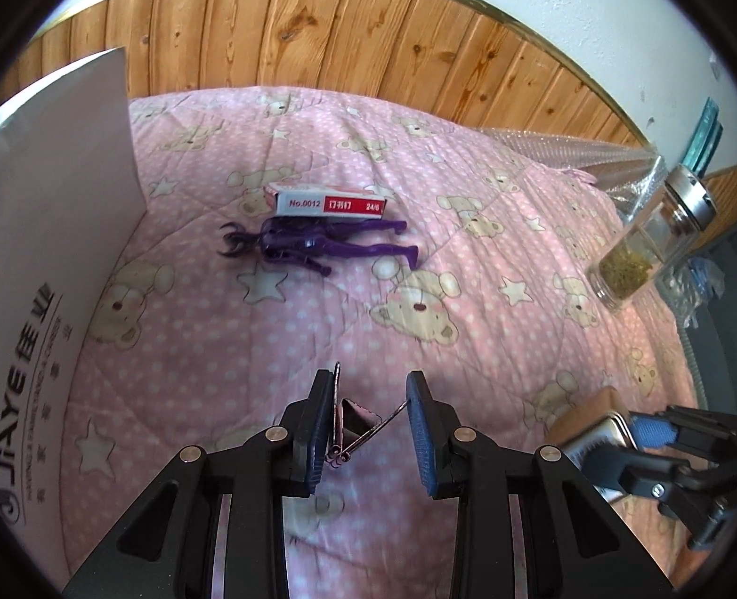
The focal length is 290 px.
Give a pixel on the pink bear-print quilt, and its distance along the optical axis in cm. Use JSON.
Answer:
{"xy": [419, 255], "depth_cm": 19.3}

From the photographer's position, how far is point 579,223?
1.116ft

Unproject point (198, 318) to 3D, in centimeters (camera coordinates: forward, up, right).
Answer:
(12.8, -0.9, -8.5)

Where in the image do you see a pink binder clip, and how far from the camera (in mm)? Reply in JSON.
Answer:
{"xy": [354, 423], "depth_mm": 109}

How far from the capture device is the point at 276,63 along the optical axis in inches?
11.53

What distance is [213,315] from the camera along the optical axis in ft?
0.431

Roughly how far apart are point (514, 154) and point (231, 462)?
54.8cm

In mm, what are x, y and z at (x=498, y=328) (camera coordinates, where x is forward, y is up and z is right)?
(177, -19, 86)

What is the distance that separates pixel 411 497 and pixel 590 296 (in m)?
0.267

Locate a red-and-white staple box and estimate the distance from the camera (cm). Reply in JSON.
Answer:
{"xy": [332, 205], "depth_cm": 16.2}

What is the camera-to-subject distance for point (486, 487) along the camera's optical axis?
5.6 cm

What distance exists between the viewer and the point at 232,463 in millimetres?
67

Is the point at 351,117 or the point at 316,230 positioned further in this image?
the point at 351,117

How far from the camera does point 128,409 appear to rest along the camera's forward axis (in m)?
0.092

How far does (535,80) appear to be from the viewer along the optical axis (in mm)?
324

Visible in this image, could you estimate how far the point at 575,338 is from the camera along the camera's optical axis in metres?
0.195

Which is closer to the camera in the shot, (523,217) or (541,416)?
(541,416)

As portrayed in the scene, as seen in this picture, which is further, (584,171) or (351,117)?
(584,171)

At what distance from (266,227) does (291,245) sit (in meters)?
0.019

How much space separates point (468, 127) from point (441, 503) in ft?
1.671
